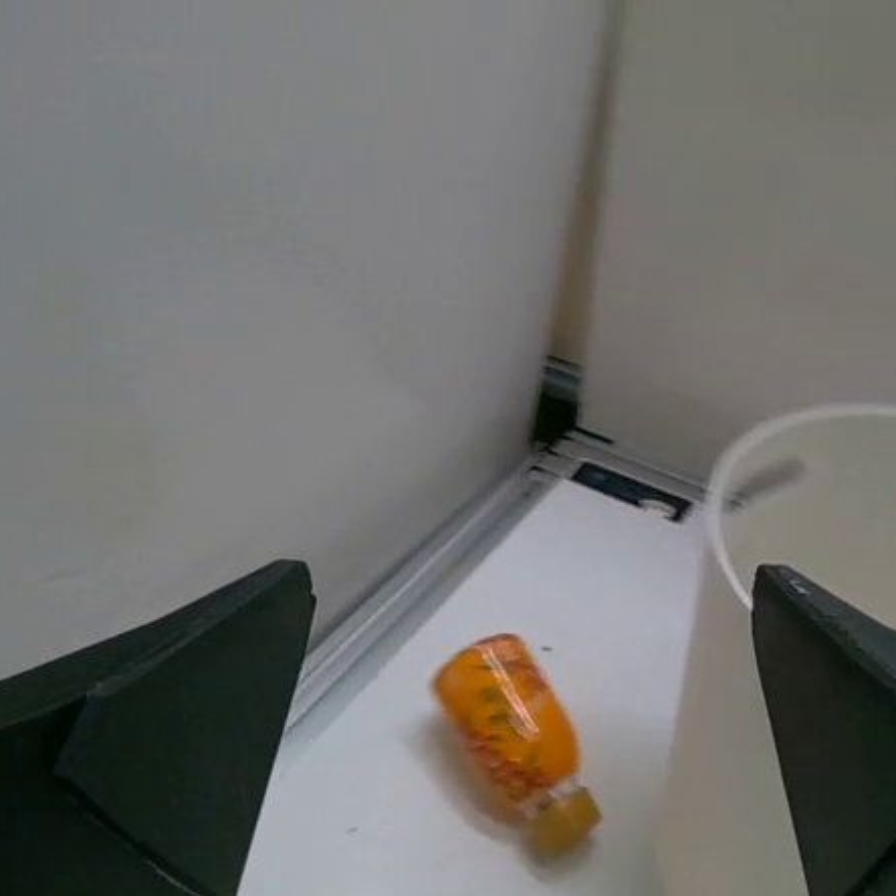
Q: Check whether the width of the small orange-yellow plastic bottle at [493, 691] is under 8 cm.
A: yes
